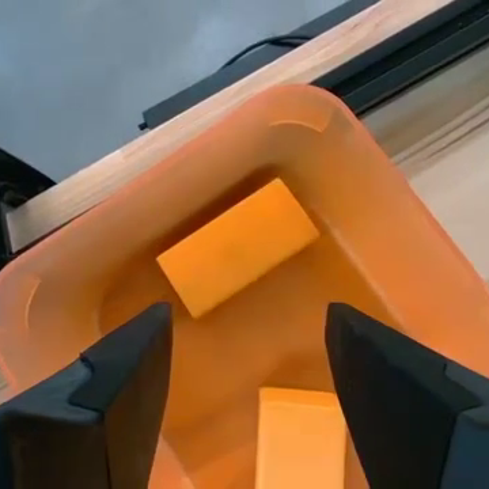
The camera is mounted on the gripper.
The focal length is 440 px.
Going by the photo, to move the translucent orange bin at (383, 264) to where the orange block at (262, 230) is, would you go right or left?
left
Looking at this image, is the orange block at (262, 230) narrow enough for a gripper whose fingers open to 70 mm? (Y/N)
Y
